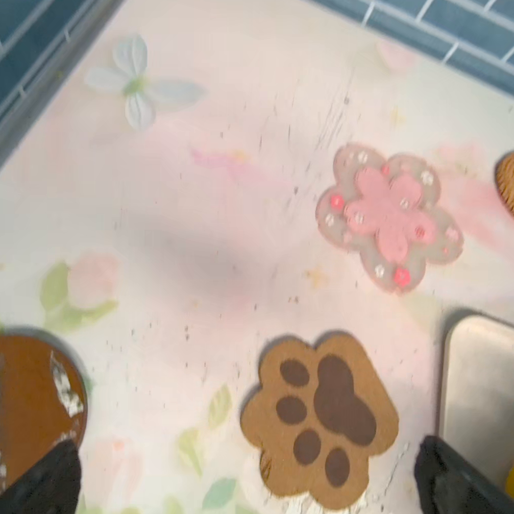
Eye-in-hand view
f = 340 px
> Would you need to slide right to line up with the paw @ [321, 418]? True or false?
true
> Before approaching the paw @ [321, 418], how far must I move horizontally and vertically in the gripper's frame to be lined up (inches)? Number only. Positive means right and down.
[2.4, 5.8]
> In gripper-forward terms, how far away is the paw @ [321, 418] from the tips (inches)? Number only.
5.0
